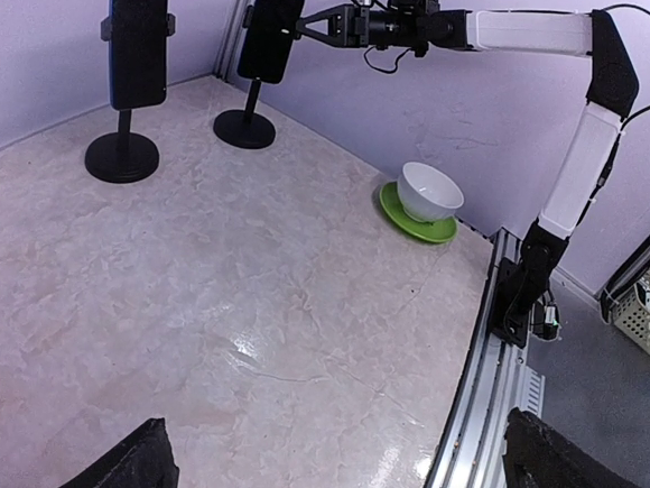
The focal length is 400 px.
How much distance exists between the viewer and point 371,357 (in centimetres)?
43.3

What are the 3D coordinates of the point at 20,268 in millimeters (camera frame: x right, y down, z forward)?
(-331, 26, 342)

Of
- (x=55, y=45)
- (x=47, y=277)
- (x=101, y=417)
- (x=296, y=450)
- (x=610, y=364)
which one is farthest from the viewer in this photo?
(x=610, y=364)

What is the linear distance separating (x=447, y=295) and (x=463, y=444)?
228 millimetres

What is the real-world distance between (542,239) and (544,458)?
1.653 feet

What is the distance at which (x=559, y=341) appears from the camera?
0.57 m

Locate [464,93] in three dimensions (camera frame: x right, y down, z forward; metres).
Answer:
(0.261, -0.283, 0.678)

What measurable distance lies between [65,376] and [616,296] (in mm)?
937

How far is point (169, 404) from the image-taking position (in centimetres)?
31.7

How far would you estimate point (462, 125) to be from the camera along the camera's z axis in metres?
0.71

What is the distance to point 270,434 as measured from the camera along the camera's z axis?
1.086ft

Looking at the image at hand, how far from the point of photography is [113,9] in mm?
335

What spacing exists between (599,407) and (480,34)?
1.950 feet

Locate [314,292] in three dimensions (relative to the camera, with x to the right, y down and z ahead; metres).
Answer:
(-0.013, 0.058, 0.474)

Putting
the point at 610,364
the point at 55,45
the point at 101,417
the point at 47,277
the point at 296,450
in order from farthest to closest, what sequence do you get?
1. the point at 610,364
2. the point at 55,45
3. the point at 47,277
4. the point at 296,450
5. the point at 101,417

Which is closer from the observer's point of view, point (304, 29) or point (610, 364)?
point (304, 29)

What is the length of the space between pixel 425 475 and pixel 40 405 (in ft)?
1.22

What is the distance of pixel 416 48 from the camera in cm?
55.3

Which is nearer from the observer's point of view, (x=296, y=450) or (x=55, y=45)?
(x=296, y=450)

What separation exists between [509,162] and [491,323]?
0.34 m

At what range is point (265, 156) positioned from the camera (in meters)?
0.65

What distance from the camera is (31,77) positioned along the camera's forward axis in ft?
1.47

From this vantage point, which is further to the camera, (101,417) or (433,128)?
(433,128)
